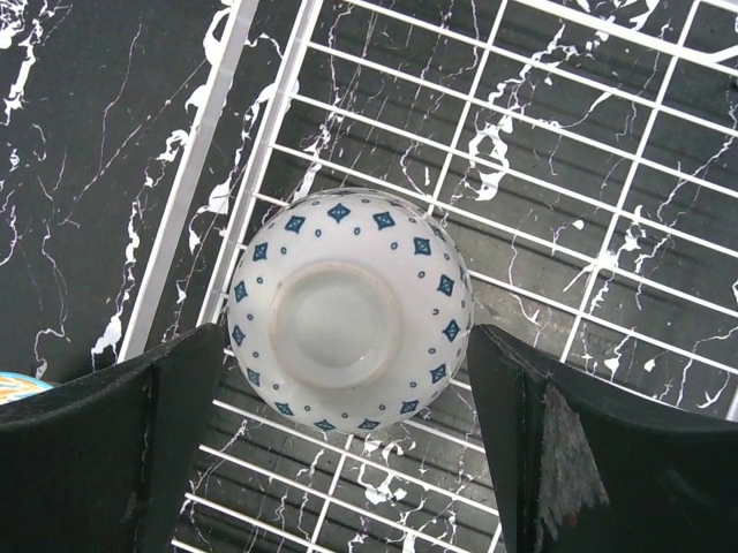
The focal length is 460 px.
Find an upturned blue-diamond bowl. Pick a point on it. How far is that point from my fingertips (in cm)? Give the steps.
Where the fingertips would meet: pixel (345, 331), depth ≈ 14.9 cm
Upturned blue-diamond bowl: pixel (346, 311), depth ≈ 16.5 cm
Forward = object depth - fingertip depth = 16.5 - 14.9 = 1.6 cm
Right of the fingertips ≈ 0.0 cm
Down from the fingertips ≈ -0.6 cm
Total distance = √(forward² + right² + down²) = √(1.6² + 0.0² + (-0.6)²) = 1.7 cm
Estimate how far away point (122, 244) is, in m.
0.28
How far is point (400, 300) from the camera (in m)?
0.17
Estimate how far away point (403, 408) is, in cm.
18.4
